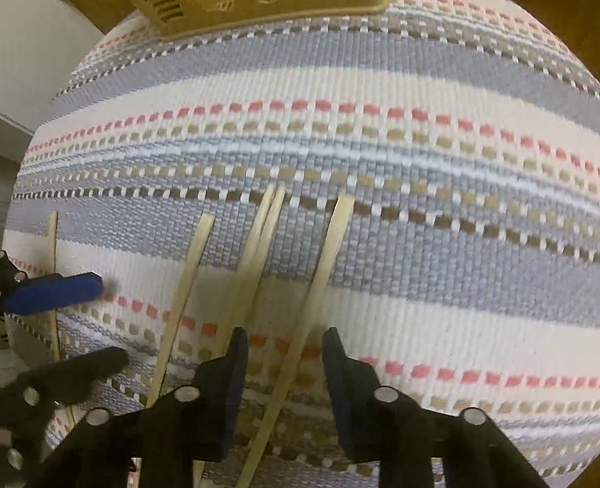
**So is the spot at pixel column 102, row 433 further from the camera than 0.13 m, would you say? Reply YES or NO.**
NO

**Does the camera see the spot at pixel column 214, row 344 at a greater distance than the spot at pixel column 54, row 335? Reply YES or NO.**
NO

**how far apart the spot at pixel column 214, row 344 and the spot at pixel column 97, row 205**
0.133 m

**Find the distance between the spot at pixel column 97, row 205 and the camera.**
0.176 m

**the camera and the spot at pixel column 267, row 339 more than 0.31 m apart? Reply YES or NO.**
NO

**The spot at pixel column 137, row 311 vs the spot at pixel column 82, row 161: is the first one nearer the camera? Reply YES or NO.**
YES

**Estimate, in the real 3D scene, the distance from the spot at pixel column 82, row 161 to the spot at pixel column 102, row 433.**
0.222 m

